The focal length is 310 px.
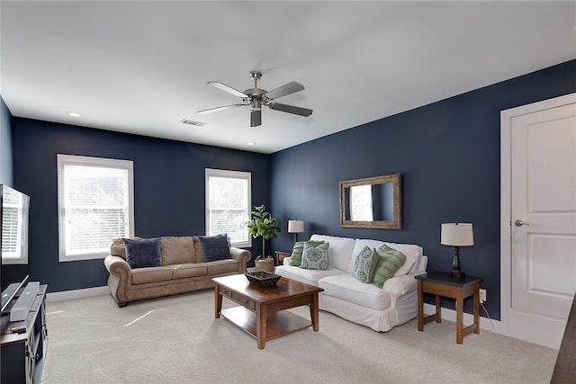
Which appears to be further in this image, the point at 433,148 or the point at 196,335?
the point at 433,148

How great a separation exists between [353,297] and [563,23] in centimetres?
304

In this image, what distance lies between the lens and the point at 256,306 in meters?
3.08

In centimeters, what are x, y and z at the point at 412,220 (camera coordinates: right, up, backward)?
(167, -39, -421)

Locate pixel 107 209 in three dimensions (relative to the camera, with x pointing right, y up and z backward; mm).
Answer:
(-2965, -296, -5168)

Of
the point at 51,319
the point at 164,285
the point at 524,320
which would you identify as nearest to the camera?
the point at 524,320

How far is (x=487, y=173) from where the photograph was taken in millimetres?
3465

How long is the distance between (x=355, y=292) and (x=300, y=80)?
240 centimetres

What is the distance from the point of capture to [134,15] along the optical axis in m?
2.14

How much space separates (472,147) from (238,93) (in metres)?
2.70

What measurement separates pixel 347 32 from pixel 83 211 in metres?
4.77

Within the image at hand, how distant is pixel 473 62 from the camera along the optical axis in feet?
9.50

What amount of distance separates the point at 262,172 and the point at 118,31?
15.9ft

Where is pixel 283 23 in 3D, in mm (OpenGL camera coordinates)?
(-29, 1205, -2252)

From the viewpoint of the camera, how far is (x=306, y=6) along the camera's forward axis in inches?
81.4

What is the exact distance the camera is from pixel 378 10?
2113 millimetres

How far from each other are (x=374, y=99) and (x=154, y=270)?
3856 millimetres

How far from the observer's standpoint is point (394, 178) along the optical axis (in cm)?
441

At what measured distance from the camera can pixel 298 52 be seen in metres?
2.65

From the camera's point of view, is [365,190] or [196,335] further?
[365,190]

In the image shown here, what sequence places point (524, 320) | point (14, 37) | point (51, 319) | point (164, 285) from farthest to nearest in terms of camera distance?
point (164, 285) > point (51, 319) > point (524, 320) > point (14, 37)

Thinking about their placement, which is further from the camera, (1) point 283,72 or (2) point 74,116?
(2) point 74,116

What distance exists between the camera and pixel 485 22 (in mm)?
2273
